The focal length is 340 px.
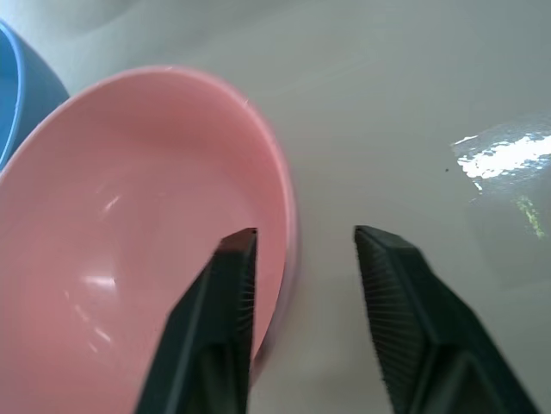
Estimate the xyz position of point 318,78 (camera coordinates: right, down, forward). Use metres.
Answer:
(0.021, -0.062, 0.162)

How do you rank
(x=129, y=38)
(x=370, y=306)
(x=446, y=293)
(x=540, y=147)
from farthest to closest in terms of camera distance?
(x=129, y=38) → (x=540, y=147) → (x=370, y=306) → (x=446, y=293)

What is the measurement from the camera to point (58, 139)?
5.84 inches

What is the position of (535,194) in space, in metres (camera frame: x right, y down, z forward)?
(0.096, -0.005, 0.123)

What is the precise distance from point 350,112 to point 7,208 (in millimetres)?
159

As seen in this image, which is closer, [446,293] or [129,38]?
[446,293]

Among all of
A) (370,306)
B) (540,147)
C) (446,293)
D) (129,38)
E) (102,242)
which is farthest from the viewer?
(129,38)

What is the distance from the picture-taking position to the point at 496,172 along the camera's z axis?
5.08 inches

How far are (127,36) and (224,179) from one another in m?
0.136

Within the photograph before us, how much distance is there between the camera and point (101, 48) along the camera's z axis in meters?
0.227

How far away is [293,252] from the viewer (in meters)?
0.098

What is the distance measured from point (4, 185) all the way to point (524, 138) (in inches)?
8.42

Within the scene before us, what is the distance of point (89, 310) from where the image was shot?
0.167 m

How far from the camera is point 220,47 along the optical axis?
18.6 centimetres

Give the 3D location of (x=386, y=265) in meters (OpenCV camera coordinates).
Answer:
(0.025, 0.013, 0.076)

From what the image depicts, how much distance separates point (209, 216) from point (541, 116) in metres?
0.144

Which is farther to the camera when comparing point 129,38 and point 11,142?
point 129,38

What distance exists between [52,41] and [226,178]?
198mm

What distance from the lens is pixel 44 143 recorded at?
14.6cm

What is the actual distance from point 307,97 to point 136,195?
99 millimetres

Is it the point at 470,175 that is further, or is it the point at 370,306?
the point at 470,175

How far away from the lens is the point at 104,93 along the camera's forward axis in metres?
0.139

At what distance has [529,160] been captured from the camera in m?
0.126
